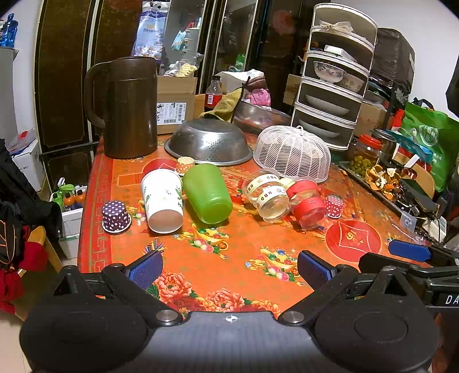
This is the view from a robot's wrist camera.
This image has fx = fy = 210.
Which way could the green plastic cup @ column 207, row 193 slide in the image and risk hitting the brown jug, left or right?
left
Of the brown jug or the green plastic cup @ column 207, row 193, which one would someone be wrong to call the one on the right in this photo?
the brown jug
First claim: the brown jug is closer to the camera than the purple dotted paper cup @ column 115, row 217. Second claim: the purple dotted paper cup @ column 115, row 217 is closer to the camera than the brown jug. Which should be accepted, the first claim or the second claim?
the second claim
Counting sideways only, which of the upturned steel colander or the purple dotted paper cup @ column 115, row 217 sits farther from the right side of the frame?
the purple dotted paper cup
With y measured upward from the image's bottom edge, which of the white paper cup @ column 162, row 201 or the upturned steel colander comes first when sorting by y descending?
the upturned steel colander
Which direction, left or right from the camera's perspective, does the upturned steel colander travel if someone pushes it directly toward the purple dotted paper cup @ column 115, row 217?
left
